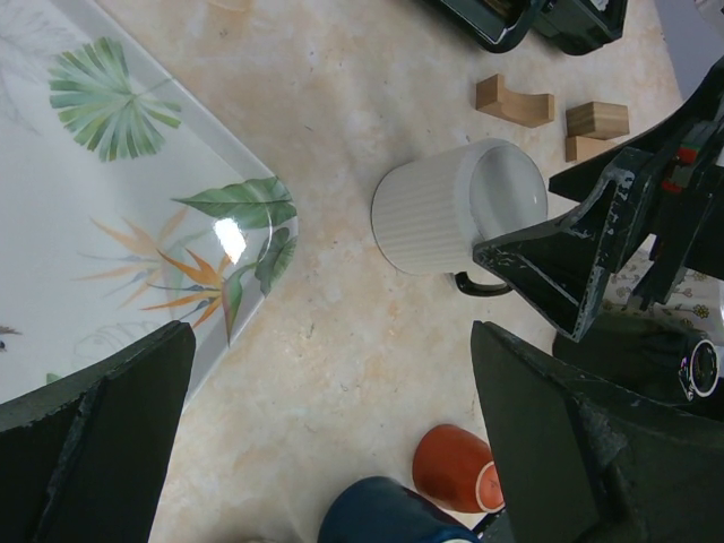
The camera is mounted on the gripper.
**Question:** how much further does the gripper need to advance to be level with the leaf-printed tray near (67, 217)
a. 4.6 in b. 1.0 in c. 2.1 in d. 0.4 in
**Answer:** a. 4.6 in

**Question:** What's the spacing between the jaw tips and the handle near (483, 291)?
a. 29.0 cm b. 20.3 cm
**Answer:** a. 29.0 cm

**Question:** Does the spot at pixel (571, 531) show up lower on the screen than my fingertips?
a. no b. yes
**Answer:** b. yes

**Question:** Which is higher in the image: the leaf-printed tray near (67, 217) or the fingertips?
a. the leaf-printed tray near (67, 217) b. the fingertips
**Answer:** a. the leaf-printed tray near (67, 217)

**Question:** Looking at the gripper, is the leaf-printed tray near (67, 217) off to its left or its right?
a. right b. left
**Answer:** b. left

